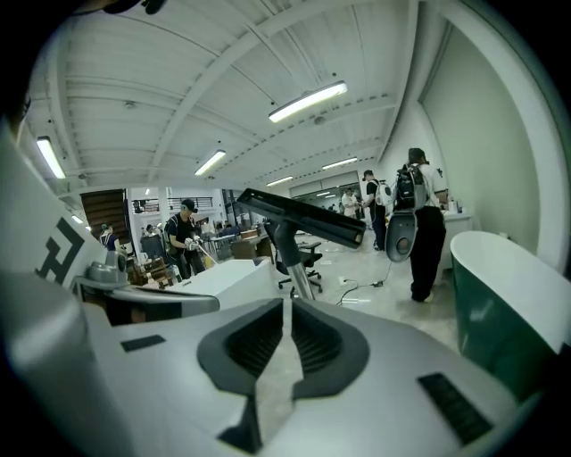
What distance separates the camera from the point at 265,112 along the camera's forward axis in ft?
6.094

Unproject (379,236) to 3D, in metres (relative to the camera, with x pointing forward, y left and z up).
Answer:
(2.475, -1.929, -0.121)

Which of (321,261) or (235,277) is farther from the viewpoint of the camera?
(321,261)

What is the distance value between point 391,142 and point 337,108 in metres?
2.140

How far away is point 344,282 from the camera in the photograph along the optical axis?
1686 mm

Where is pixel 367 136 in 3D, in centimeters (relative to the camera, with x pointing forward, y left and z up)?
(305.7, -230.4, 269.7)

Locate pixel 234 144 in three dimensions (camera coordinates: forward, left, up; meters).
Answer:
(2.636, 1.185, 1.950)

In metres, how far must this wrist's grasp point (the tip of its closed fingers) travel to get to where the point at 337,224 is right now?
0.165

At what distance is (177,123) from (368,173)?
356.8 cm

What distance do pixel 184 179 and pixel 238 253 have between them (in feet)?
10.433

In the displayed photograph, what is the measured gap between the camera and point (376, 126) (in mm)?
2545

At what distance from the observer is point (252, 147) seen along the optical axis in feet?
9.764

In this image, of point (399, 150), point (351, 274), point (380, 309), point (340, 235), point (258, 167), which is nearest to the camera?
point (340, 235)

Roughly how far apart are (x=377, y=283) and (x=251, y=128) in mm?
3323

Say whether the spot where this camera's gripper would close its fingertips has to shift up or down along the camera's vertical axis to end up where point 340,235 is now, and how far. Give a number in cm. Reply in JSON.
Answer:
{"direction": "up", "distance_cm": 4.5}

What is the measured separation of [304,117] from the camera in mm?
2175

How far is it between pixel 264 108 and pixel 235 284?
2.573 meters

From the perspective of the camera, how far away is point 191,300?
100 millimetres

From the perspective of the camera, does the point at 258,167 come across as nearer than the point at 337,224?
No

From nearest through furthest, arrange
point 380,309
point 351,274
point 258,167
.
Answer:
point 380,309 < point 351,274 < point 258,167

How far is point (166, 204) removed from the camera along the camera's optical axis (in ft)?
9.821

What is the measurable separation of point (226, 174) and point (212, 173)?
18.83 inches

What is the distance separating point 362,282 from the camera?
5.157ft

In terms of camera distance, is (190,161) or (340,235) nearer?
(340,235)

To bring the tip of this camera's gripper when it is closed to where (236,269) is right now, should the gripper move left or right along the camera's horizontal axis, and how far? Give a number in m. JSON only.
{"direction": "left", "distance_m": 0.548}

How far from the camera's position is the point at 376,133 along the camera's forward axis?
2893mm

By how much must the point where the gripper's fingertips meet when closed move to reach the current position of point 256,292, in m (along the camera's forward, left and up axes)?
(1.151, 0.293, -0.566)
